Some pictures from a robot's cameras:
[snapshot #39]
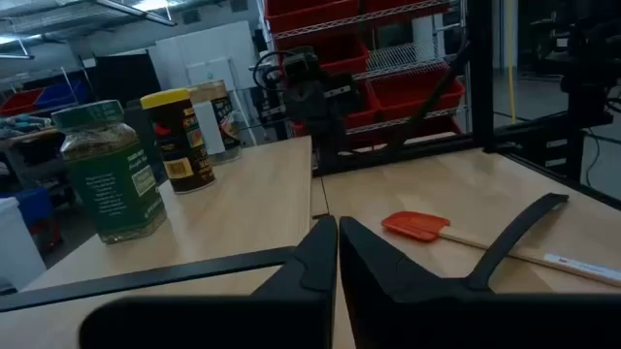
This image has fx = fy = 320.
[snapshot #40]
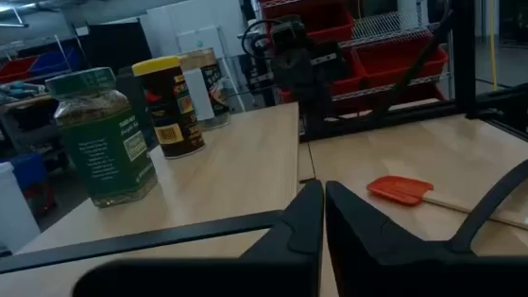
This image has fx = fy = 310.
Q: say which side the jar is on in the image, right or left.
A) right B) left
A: B) left
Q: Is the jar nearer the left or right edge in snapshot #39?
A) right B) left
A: B) left
